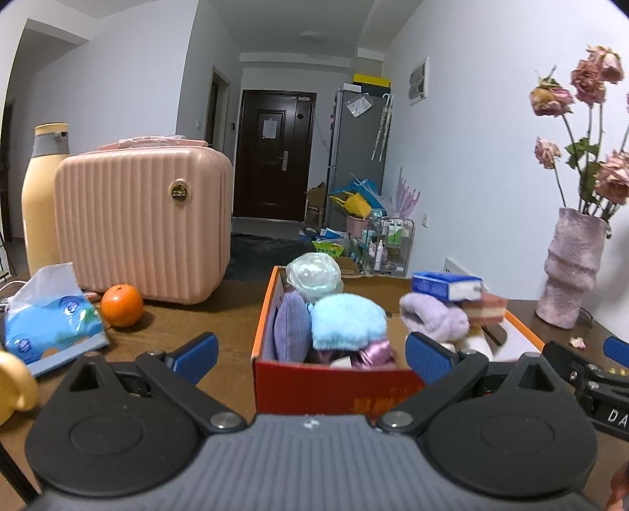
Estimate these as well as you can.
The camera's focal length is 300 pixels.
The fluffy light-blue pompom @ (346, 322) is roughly 7.7cm across.
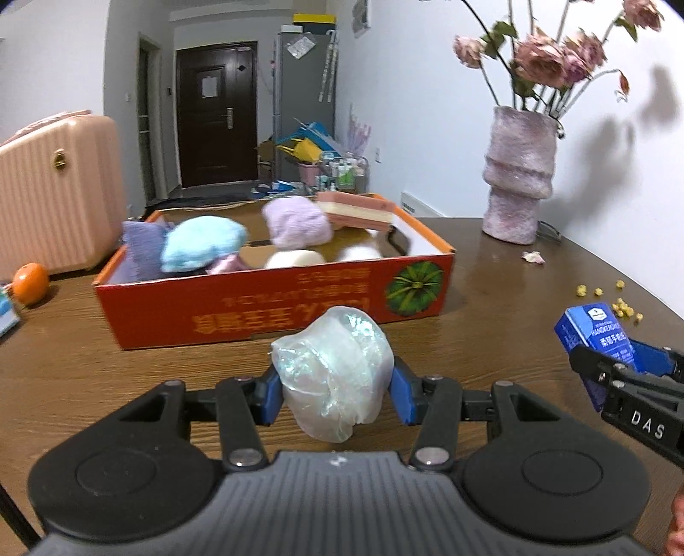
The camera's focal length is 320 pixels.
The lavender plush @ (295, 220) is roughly 5.4cm across.
